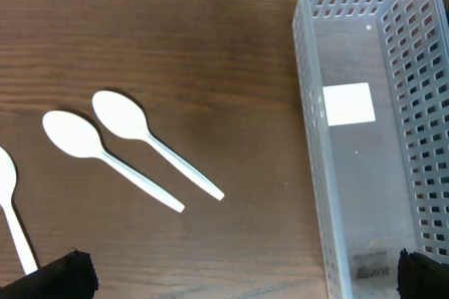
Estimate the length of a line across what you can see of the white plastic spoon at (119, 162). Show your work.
True span ≈ 14.4 cm
Edges: (43, 117), (161, 187)
Apparent span = √((161 − 43)² + (187 − 117)²) = 137 px
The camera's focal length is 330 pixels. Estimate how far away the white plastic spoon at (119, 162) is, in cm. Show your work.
Distance from the camera = focal length × true span / apparent span = 330 × 14.4 / 137 = 34.7 cm
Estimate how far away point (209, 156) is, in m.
0.347
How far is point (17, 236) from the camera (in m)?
0.322
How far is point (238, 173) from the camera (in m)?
0.346
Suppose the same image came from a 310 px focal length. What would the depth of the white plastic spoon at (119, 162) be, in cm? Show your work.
Distance from the camera = focal length × true span / apparent span = 310 × 14.4 / 137 = 32.6 cm
